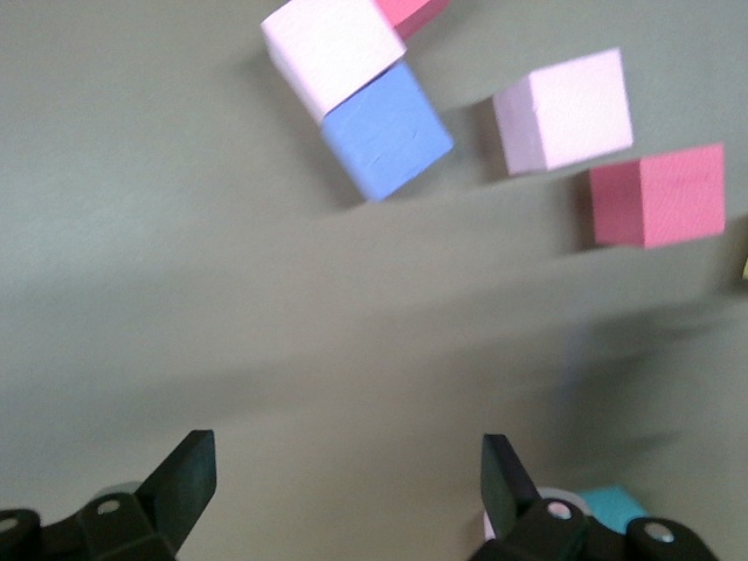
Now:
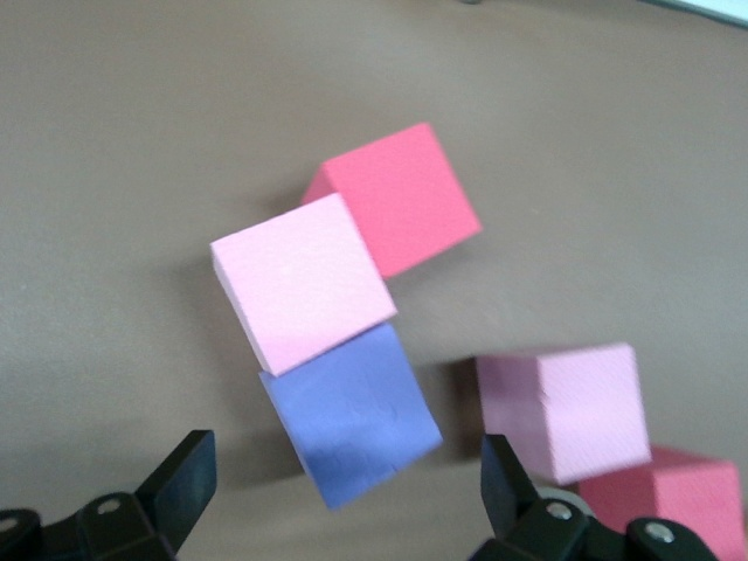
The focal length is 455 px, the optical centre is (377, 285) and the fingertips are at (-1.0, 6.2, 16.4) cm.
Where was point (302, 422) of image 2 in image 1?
[350, 145]
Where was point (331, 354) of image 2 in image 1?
[362, 92]
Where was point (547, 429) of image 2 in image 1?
[540, 130]
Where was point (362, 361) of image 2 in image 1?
[386, 95]
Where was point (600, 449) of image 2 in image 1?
[586, 140]
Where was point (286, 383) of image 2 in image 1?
[334, 119]
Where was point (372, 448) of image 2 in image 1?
[402, 156]
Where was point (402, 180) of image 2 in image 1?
out of view
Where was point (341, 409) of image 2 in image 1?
[376, 132]
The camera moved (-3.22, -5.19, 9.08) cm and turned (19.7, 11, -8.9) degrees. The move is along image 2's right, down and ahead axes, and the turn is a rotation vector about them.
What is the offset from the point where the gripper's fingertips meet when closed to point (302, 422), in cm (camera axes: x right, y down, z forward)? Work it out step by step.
Match in image 1: (350, 145)
Lens distortion: small
With the camera's turn undone = (350, 145) rotated by (-19.7, -11, 8.9) degrees = (273, 295)
Parallax in y = 295 − 422 = -127 px
Pixels from centre = 295 − 285 = 10 px
Depth = (focal length × move down − pixels from centre × move ahead) / parallax = (455 × (-5.19) − 10 × 9.08) / (-127) = (-2361.45 − 90.8) / (-127) = -2452.25 / (-127) = 19.3 cm
Right of the camera = (x − centre x) × depth / focal length = (302 − 377) × 19.3 / 455 = -3.2 cm
Down from the camera = (y − centre y) × depth / focal length = (422 − 285) × 19.3 / 455 = 5.8 cm
From the fingertips = (right, down, depth) − fingertips = (-3.2, 5.8, 19.3) − (-1.0, 6.2, 16.4) = (-2.2, -0.4, 2.9) cm
Between the fingers? no
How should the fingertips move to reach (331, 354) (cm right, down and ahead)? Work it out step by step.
Match in image 1: (362, 92)
Lens distortion: small
With the camera's turn undone = (362, 92) rotated by (-19.7, -11, 8.9) degrees = (294, 250)
Parallax in y = 250 − 354 = -104 px
Pixels from centre = 250 − 285 = -35 px
Depth = (focal length × move down − pixels from centre × move ahead) / parallax = (455 × (-5.19) − (-35) × 9.08) / (-104) = (-2361.45 − (-317.8)) / (-104) = -2043.65 / (-104) = 19.7 cm
Right of the camera = (x − centre x) × depth / focal length = (331 − 377) × 19.7 / 455 = -2.0 cm
Down from the camera = (y − centre y) × depth / focal length = (354 − 285) × 19.7 / 455 = 3.0 cm
From the fingertips = (right, down, depth) − fingertips = (-2.0, 3.0, 19.7) − (-1.0, 6.2, 16.4) = (-1.0, -3.2, 3.3) cm
Between the fingers? no
